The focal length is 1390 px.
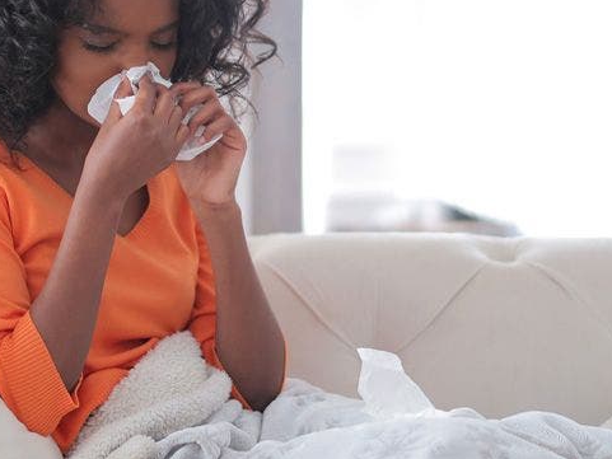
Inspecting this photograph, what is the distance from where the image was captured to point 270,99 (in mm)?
2105

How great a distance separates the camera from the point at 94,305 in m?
1.31

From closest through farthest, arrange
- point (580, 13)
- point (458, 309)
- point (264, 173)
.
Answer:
point (458, 309) < point (264, 173) < point (580, 13)

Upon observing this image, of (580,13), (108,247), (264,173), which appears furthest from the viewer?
(580,13)

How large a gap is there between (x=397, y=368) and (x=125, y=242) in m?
0.34

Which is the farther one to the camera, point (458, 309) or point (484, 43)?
point (484, 43)

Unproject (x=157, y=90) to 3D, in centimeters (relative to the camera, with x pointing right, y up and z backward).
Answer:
(-15, 14, -135)

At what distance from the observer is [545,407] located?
1706 mm

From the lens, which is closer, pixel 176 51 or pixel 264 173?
pixel 176 51

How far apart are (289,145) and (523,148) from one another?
435 centimetres

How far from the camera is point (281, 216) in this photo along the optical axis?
212 cm

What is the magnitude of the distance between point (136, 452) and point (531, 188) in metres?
5.27

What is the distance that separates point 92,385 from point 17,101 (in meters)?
0.30

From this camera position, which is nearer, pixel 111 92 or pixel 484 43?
pixel 111 92

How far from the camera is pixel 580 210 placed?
6291mm

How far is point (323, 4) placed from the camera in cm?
626

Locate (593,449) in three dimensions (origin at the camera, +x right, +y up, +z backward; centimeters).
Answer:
(23, -18, -114)

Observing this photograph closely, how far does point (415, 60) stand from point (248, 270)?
5018 mm

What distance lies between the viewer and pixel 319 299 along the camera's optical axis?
1721mm

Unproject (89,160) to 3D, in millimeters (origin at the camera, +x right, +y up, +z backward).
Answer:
(-208, 66, -1326)

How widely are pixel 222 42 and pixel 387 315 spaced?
16.6 inches

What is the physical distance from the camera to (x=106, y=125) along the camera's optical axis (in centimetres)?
133

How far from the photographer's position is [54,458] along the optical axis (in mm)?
1240
